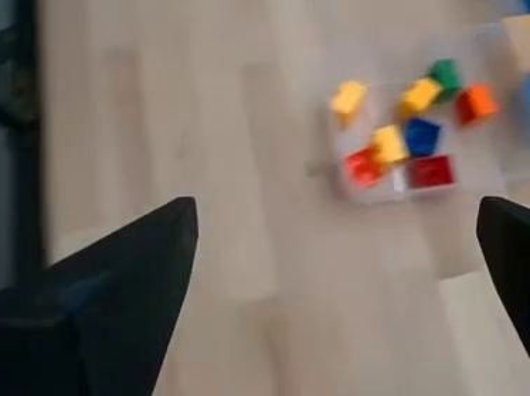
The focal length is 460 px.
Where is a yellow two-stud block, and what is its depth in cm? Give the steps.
Location: (352, 89)
Endpoints: (337, 119), (356, 81)
Size in the image = sqrt((356 - 337)^2 + (119 - 81)^2) = 42 px
Actual size: about 4.0 cm
Depth = focal length * actual size / size in the image = 460 * 4.0 / 42 = 43.8 cm
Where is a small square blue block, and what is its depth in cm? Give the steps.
Location: (421, 129)
Endpoints: (416, 156), (425, 120)
Size in the image = sqrt((425 - 416)^2 + (156 - 120)^2) = 37 px
Actual size: about 3.6 cm
Depth = focal length * actual size / size in the image = 460 * 3.6 / 37 = 44.8 cm
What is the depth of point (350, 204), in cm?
43.1
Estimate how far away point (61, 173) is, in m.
0.425
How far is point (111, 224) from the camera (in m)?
0.412
